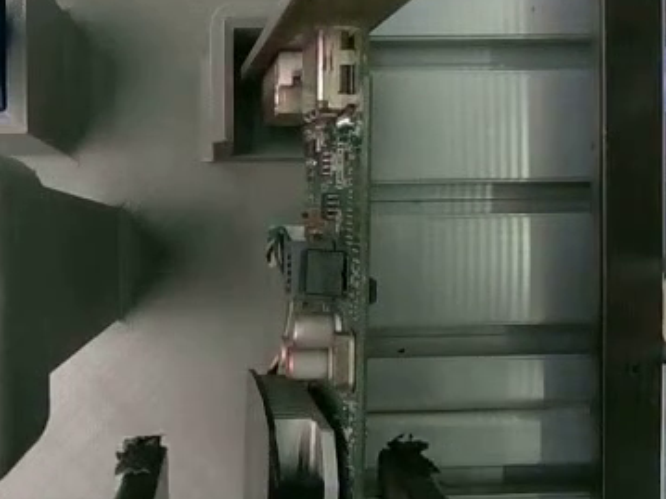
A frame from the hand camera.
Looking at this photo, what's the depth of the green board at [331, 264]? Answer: The green board at [331, 264] lies at roughly 12.5 cm from the camera.
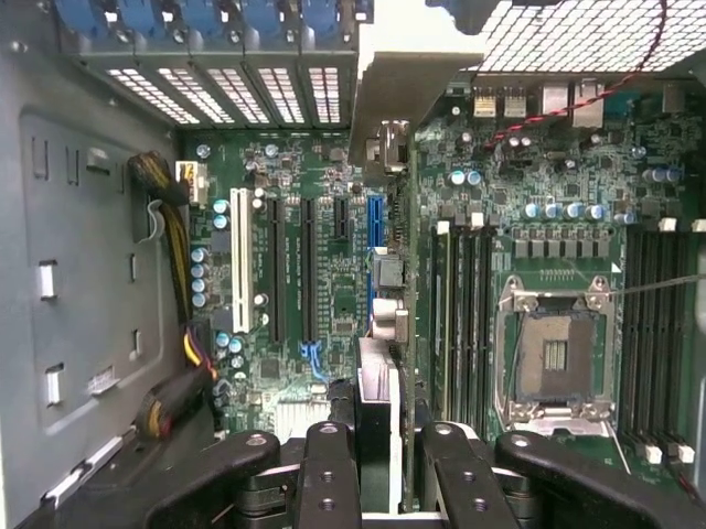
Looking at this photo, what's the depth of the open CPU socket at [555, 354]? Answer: The open CPU socket at [555, 354] lies at roughly 27.7 cm from the camera.
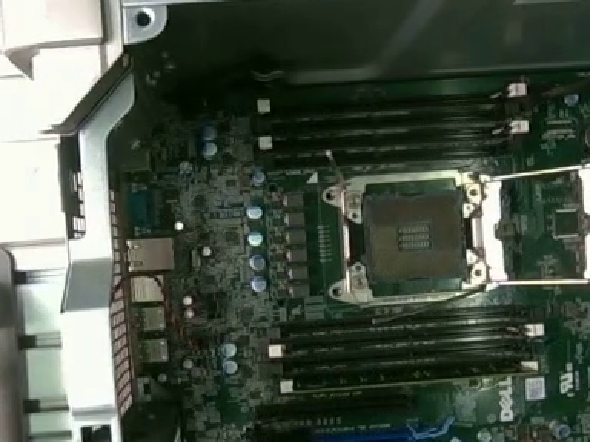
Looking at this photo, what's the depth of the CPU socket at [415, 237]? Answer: The CPU socket at [415, 237] lies at roughly 35.8 cm from the camera.
